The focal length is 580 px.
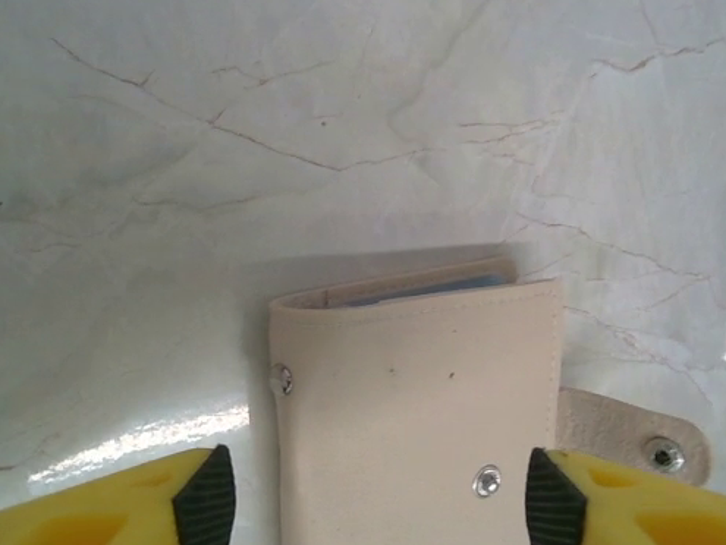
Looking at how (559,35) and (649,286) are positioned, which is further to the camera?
(649,286)

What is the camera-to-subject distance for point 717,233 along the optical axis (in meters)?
0.215

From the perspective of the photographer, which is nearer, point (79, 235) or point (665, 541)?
point (665, 541)

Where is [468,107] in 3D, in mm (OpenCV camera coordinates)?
(27, -43, 147)

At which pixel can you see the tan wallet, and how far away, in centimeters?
(414, 393), 13.2 centimeters

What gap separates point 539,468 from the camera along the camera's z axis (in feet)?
0.283

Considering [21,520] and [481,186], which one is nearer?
[21,520]

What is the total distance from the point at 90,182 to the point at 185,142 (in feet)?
0.063

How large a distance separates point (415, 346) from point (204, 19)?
0.265 ft

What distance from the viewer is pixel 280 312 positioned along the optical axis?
124mm

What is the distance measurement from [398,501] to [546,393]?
0.164ft

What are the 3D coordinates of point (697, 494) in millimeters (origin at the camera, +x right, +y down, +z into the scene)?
(42, 28, 71)

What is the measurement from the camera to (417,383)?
13.2 cm

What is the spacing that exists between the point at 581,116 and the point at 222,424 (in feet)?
0.429

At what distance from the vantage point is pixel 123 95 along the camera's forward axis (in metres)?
0.108

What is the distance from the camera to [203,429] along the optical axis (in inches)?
4.97

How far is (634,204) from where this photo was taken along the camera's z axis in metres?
0.186

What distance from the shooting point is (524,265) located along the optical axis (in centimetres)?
16.6
